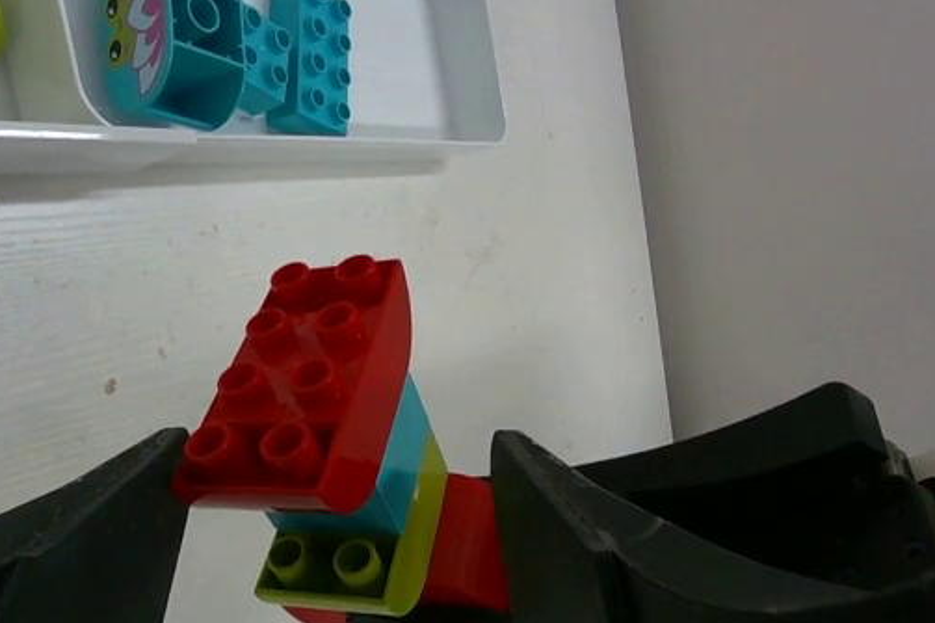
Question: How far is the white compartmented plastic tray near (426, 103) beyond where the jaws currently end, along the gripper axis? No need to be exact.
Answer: 29 cm

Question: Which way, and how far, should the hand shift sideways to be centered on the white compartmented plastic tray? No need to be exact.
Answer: Right by 3 cm

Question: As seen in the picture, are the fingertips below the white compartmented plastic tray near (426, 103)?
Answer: Yes

